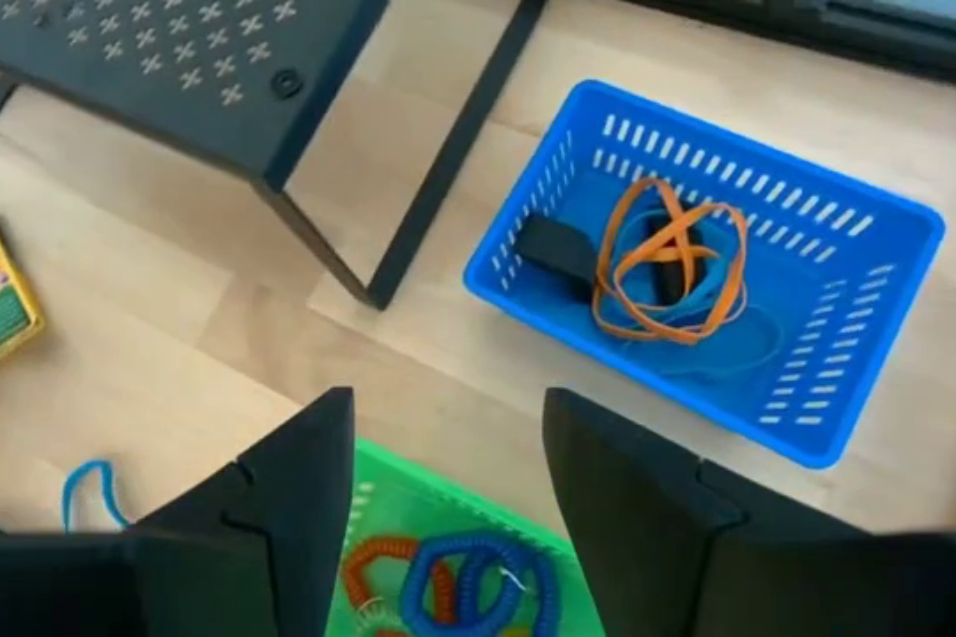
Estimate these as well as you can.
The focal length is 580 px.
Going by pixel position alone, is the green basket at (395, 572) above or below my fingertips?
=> Below.
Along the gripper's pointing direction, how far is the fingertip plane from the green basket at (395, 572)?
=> 11.3 centimetres.
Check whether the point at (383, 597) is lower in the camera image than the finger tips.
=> Yes.
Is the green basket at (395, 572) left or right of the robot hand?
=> Left.
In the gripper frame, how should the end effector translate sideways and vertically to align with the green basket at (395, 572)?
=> 1.4 centimetres left / 15.0 centimetres down.
